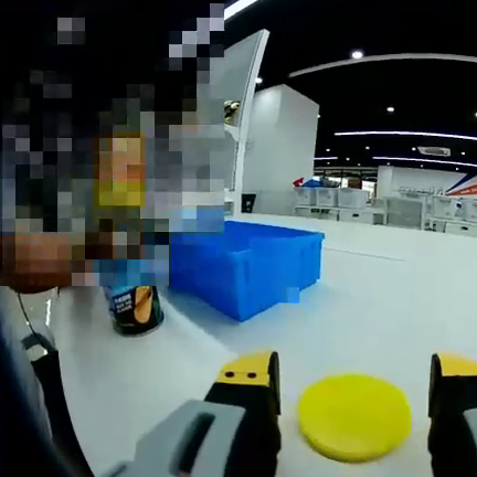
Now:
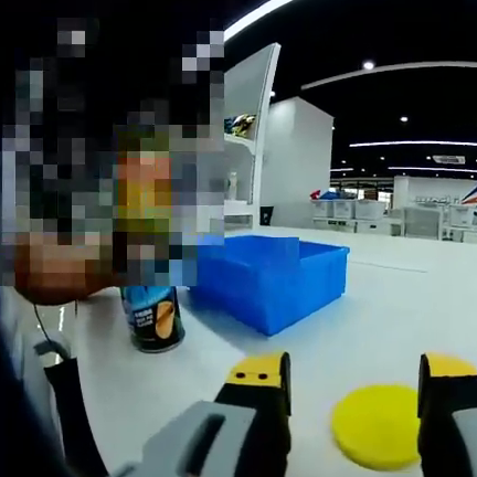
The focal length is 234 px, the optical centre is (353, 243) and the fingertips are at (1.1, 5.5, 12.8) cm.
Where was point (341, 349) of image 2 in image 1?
[314, 336]
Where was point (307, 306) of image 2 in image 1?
[281, 292]
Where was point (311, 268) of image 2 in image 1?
[286, 254]
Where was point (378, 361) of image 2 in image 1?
[353, 350]
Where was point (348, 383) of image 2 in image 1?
[320, 371]
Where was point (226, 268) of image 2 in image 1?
[201, 254]
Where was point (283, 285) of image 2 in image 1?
[257, 271]
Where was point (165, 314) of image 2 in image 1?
[143, 298]
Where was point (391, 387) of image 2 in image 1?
[366, 376]
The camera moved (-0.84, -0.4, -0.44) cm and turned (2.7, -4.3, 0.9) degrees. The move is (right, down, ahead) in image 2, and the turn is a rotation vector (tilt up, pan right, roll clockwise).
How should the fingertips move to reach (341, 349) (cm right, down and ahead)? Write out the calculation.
Match in image 1: (314, 336)
Lens distortion: small
Corrected for the turn = (314, 336) rotated by (-2.7, 4.3, -0.9) degrees = (333, 349)
Shift in x = 333 - 341 = -8 px, too small to triangulate
Depth ≈ 20.6 cm
Right of the camera ≈ -1.1 cm
Down from the camera ≈ 10.1 cm
Offset = (right, down, depth) - fingertips = (-1.1, 10.1, 20.6) - (1.1, 5.5, 12.8) = (-2.2, 4.6, 7.8) cm
Would the fingertips close on that exact spot? no
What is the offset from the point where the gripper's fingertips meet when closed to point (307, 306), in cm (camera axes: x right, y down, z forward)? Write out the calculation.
Match in image 1: (281, 292)
Lens distortion: small
Corrected for the turn = (281, 292) rotated by (-2.7, 4.3, -0.9) degrees = (300, 304)
Shift in x = 300 - 307 = -7 px, too small to triangulate
Depth ≈ 26.7 cm
Right of the camera ≈ -5.4 cm
Down from the camera ≈ 7.5 cm
Offset = (right, down, depth) - fingertips = (-5.4, 7.5, 26.7) - (1.1, 5.5, 12.8) = (-6.5, 2.0, 13.9) cm
Would the fingertips close on that exact spot? no
